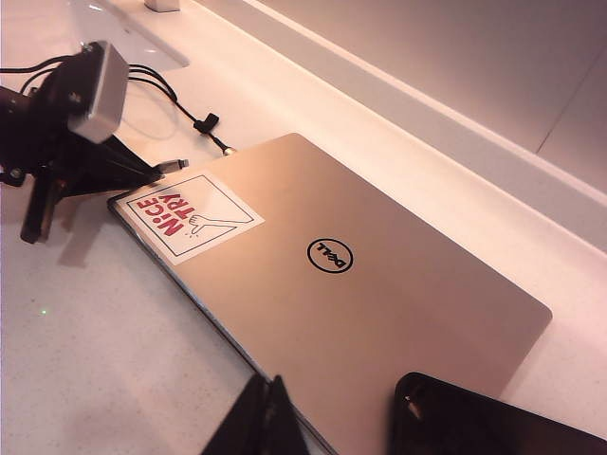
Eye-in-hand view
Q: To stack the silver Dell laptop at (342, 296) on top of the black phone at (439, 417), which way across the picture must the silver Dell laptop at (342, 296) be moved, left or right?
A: right
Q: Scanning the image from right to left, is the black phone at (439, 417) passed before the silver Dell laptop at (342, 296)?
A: yes
